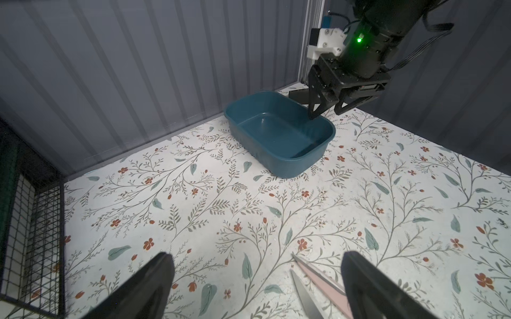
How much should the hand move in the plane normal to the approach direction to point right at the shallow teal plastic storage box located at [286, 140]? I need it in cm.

Right by 8 centimeters and down by 7 centimeters.

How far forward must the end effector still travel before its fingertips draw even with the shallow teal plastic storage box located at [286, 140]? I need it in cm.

35 centimeters.

